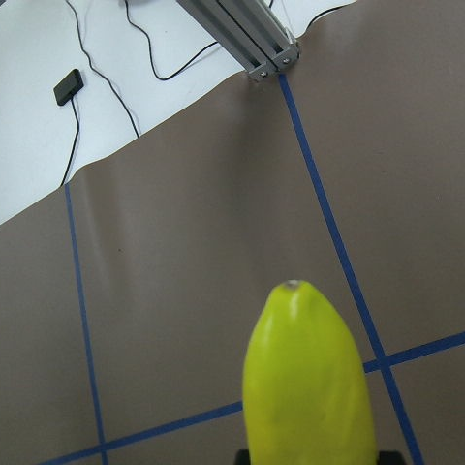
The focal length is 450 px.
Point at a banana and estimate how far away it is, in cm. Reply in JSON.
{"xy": [306, 401], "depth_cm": 12.0}
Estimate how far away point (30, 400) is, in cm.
66.5
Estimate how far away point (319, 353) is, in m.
0.12
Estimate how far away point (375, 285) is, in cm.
46.2
